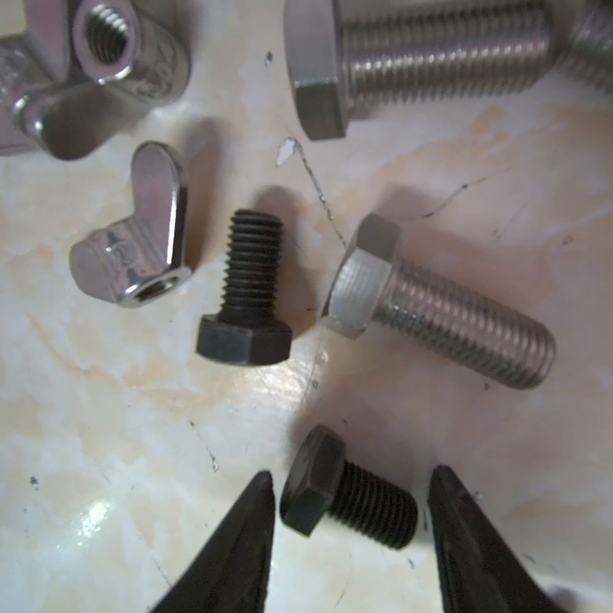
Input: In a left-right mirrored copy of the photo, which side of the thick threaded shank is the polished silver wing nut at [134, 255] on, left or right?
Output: right
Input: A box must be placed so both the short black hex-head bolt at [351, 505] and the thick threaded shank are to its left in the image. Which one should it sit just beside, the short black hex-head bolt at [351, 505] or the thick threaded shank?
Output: the thick threaded shank
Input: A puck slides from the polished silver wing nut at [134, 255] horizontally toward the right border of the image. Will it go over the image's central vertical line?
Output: yes
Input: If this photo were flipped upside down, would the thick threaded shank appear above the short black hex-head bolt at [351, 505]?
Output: no
